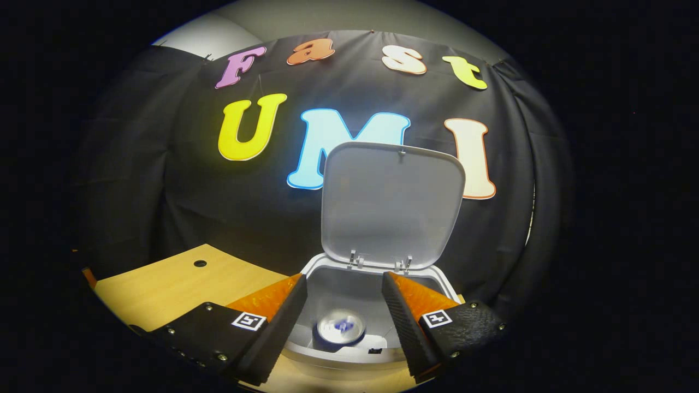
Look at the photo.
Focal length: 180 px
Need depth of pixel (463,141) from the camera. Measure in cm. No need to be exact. approx. 42 cm
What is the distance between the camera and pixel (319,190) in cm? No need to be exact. approx. 48 cm
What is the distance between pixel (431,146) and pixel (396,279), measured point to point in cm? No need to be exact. approx. 45 cm
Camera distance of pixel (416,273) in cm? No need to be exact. approx. 24 cm
